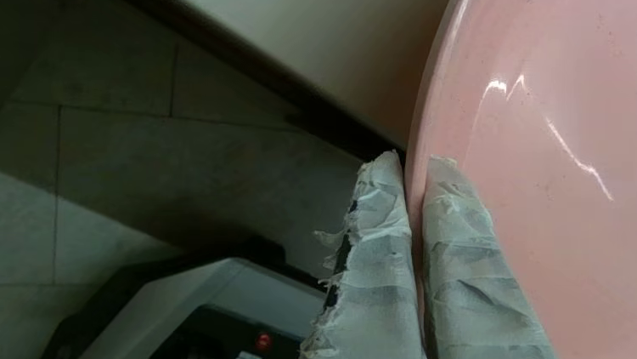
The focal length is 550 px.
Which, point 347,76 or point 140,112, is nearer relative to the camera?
point 347,76

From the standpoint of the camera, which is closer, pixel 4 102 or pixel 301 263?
pixel 4 102

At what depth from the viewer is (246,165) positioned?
3.625ft

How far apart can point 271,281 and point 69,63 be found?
504 millimetres

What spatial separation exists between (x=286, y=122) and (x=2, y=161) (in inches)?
19.62

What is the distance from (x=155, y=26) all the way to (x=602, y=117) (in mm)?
957

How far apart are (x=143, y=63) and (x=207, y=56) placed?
0.114 metres

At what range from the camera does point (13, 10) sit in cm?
54.8

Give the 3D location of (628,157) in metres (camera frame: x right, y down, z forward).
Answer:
(0.101, -0.007, 0.171)

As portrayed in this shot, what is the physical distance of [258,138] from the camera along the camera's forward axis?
3.616ft

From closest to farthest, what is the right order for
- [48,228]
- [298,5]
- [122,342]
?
1. [298,5]
2. [122,342]
3. [48,228]

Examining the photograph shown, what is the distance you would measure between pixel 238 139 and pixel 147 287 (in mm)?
348

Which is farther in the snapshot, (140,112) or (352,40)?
(140,112)

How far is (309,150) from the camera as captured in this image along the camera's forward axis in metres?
1.138

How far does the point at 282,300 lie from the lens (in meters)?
0.914

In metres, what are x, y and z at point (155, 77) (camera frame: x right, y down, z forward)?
(-0.290, -0.180, 1.024)

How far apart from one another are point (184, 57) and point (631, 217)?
956 mm

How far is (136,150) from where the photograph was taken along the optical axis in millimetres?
1036

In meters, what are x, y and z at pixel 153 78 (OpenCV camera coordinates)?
(-0.293, -0.178, 1.023)

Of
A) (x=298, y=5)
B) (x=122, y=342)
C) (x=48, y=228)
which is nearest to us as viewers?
(x=298, y=5)

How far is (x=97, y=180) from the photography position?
1026 millimetres

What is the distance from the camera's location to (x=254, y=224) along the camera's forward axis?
113.2cm

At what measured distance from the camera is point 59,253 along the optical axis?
1030 millimetres
